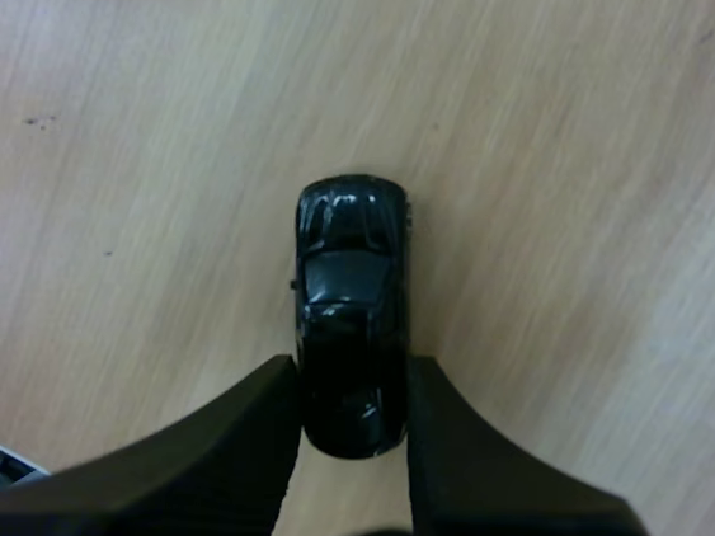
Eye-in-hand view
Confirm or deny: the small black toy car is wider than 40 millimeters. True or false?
false

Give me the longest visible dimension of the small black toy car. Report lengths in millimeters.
~67 millimeters

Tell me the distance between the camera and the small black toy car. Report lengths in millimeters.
~109 millimeters

